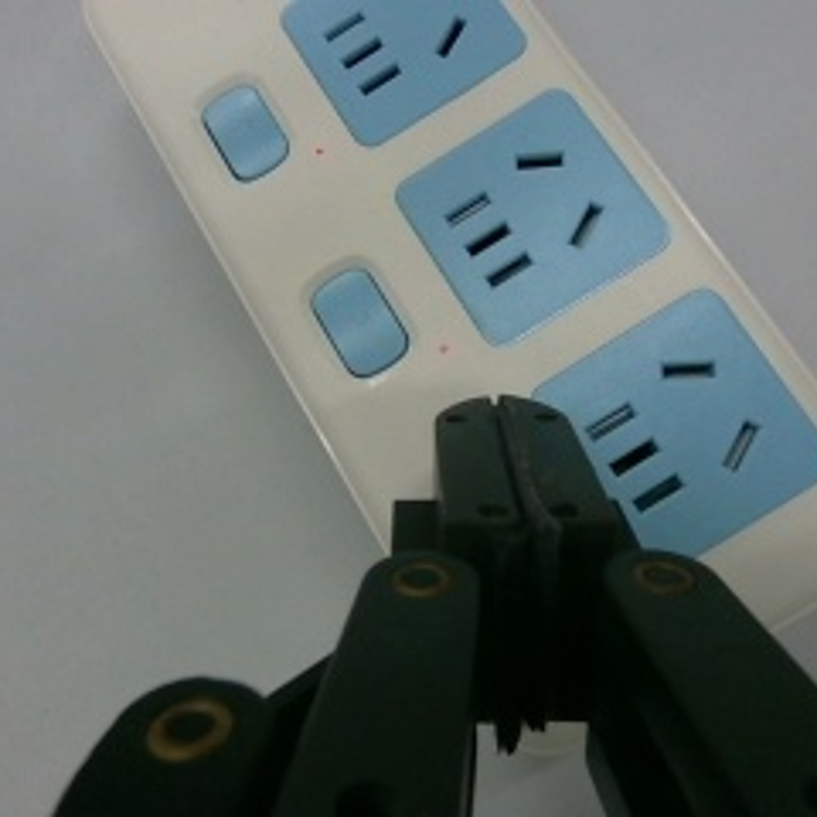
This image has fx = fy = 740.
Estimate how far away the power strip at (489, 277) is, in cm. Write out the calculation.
Real size ≈ 6.9 cm
Opposite edges: (306, 414), (648, 161)
Apparent size = √((648 − 306)² + (414 − 161)²) = 425 px
Distance from the camera = focal length × real size / apparent size = 740 × 6.9 / 425 = 12.0 cm
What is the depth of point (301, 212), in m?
0.13
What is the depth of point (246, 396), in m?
0.15
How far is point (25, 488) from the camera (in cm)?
15.7
